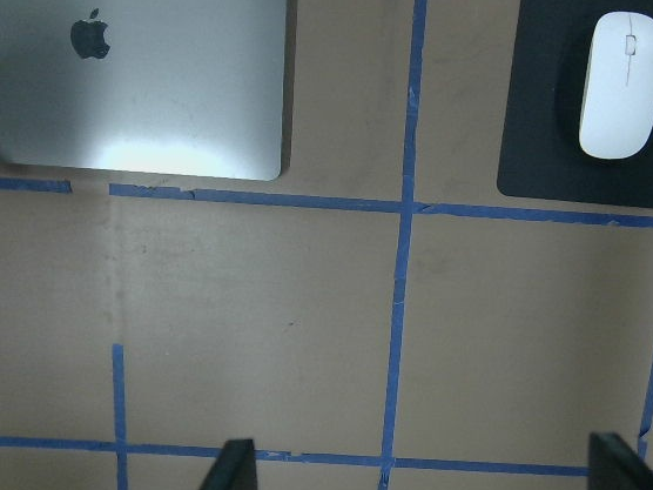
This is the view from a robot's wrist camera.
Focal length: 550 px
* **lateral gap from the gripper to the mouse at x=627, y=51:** Right 17.8 cm
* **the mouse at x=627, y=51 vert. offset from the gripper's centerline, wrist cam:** Up 18.1 cm
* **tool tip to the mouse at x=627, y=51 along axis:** 28.0 cm
